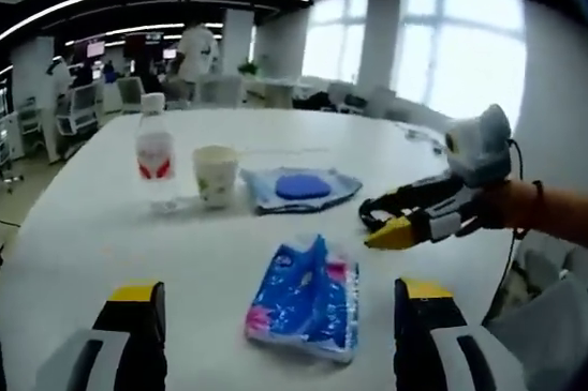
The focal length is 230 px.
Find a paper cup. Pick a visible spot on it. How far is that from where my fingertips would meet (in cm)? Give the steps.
Where the fingertips would meet: at (269, 275), depth ≈ 12.4 cm
Paper cup: at (216, 174), depth ≈ 31.2 cm
Ahead = object depth − fingertip depth = 31.2 − 12.4 = 18.8 cm
Right of the fingertips ≈ -7.8 cm
Down from the fingertips ≈ -6.9 cm
Straight-line distance = √(ahead² + right² + down²) = √(18.8² + (-7.8)² + (-6.9)²) = 21.5 cm
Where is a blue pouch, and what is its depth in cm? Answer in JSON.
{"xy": [302, 189], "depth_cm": 40.8}
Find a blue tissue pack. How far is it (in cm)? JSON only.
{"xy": [305, 298], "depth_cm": 20.9}
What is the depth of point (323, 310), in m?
0.186
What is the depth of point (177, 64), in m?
2.121
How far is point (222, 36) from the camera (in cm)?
458.1
